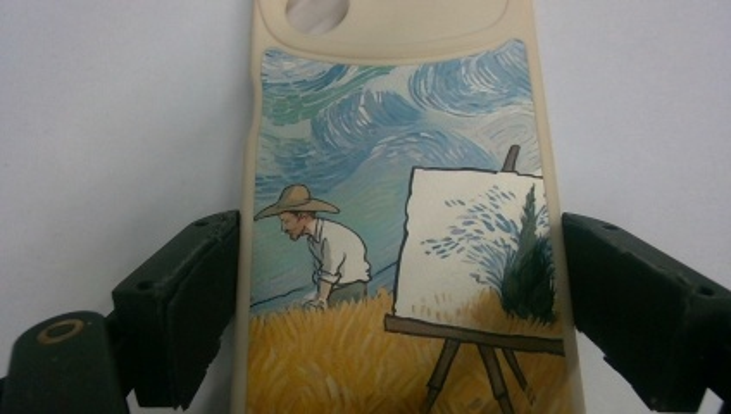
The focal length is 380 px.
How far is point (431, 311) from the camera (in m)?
0.079
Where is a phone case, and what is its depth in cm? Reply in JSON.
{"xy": [404, 311], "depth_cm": 7.9}
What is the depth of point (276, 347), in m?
0.077
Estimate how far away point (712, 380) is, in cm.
5.7
